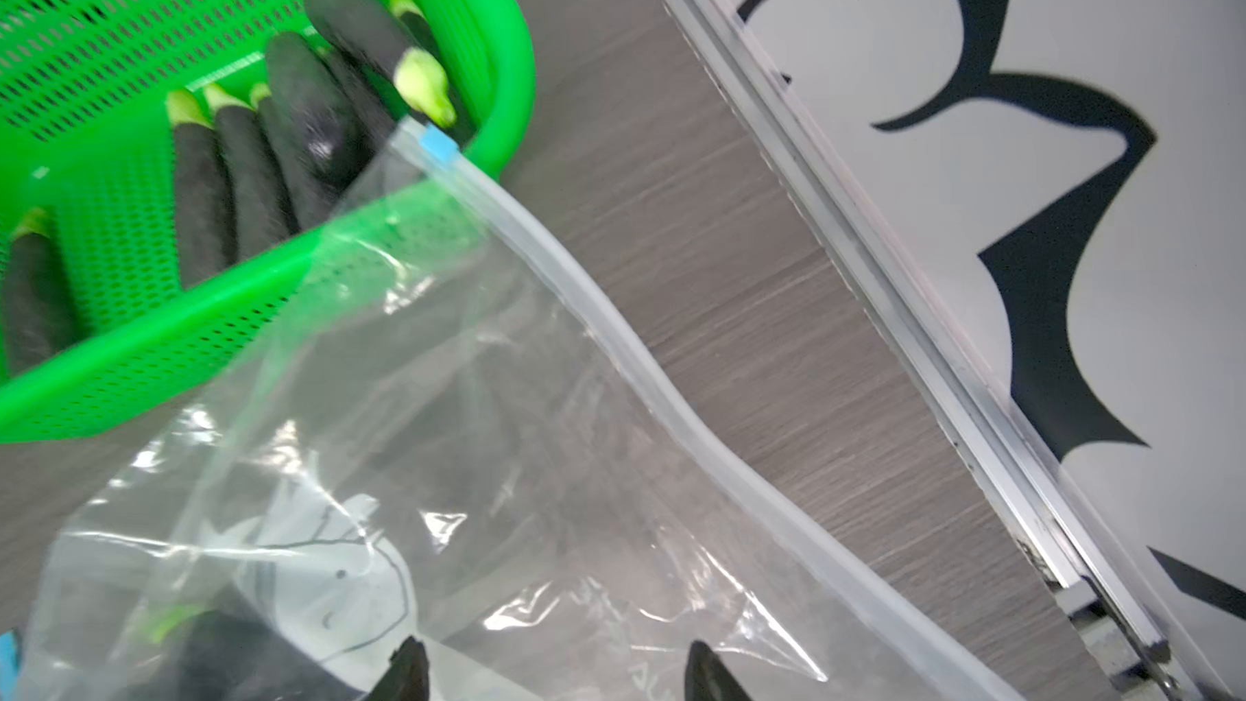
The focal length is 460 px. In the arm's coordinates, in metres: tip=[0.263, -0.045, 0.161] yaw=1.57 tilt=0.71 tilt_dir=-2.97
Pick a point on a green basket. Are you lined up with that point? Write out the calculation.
Green basket: pixel (55, 63)
Where the gripper would land if lowered vertically: (606, 579)
Offset right in the image ≈ -0.328 m
Offset up in the image ≈ 0.276 m
Image right, in the arm's axes = (cos(yaw), sin(yaw)) = (cos(1.57), sin(1.57)) = (0.001, 1.000)
Image up, in the arm's axes = (-sin(yaw), cos(yaw)) = (-1.000, 0.001)
Move = offset right × image right + offset up × image up = -0.328 × (0.001, 1.000) + 0.276 × (-1.000, 0.001) = (-0.276, -0.328) m
Goal = tip + move = (0.263, -0.045) + (-0.276, -0.328) = (-0.013, -0.373) m
Distance to move = √((-0.276)² + (-0.328)²) = 0.429 m
Lined up (within 0.02 m)? 0.429 ≥ 0.02, so no
